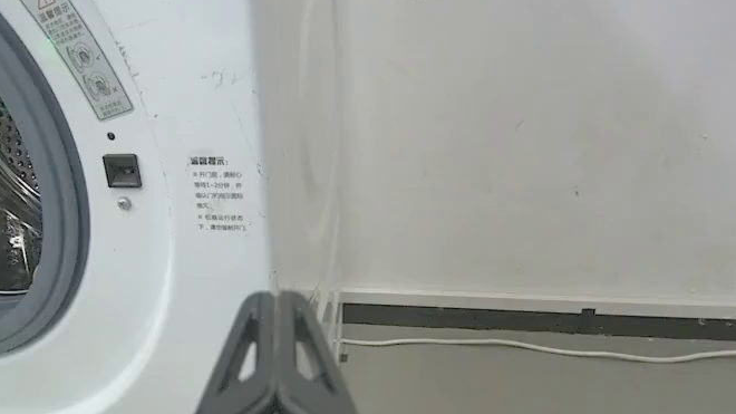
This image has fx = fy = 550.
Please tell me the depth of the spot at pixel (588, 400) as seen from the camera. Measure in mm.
825
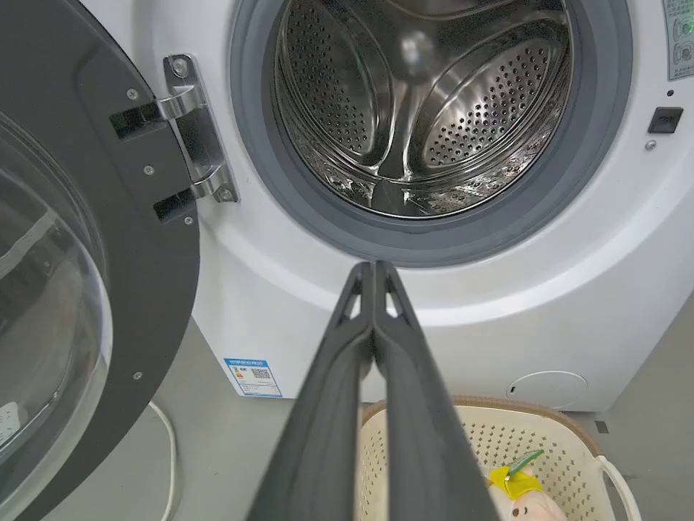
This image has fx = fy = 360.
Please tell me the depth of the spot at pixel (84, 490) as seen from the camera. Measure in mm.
592
